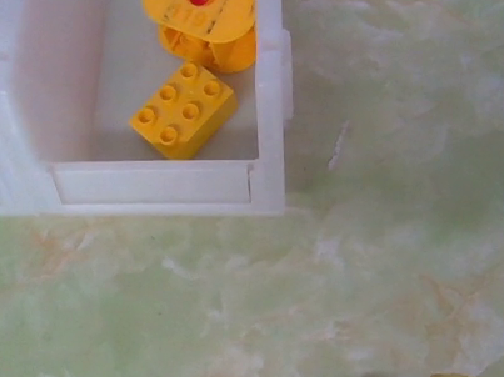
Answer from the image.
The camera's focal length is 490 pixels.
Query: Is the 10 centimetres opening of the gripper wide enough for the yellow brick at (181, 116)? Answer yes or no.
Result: yes
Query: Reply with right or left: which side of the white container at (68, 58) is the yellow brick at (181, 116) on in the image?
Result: right
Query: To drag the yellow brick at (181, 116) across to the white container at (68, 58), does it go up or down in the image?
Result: up
